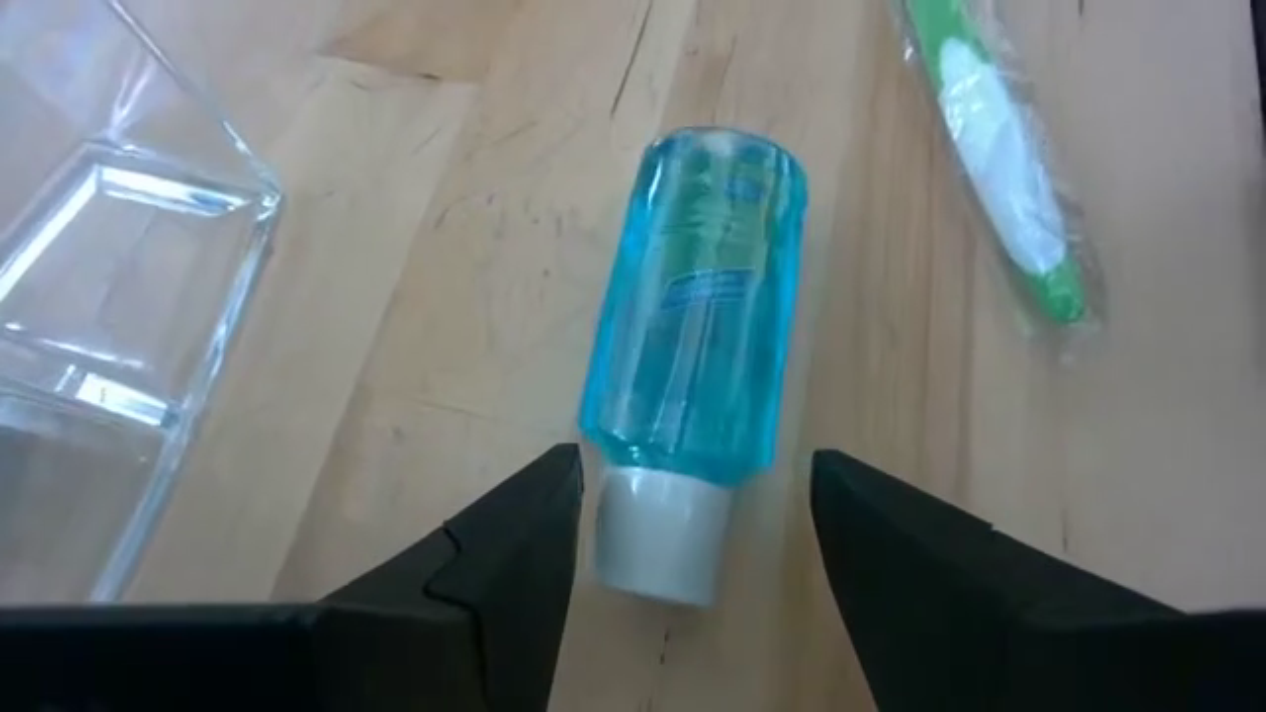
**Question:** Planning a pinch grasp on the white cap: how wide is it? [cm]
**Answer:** 2.3

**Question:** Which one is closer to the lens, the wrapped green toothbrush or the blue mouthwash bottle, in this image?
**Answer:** blue mouthwash bottle

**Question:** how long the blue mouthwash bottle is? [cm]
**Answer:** 8.8

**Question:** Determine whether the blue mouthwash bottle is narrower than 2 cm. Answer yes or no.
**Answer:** No.

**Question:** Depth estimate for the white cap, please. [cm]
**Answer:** 10.6

